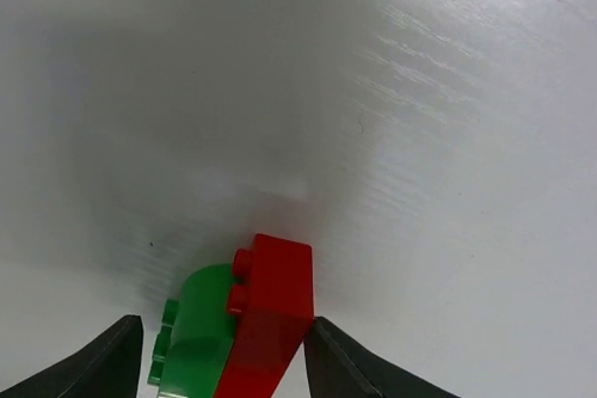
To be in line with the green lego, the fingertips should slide 0.8 cm to the left.
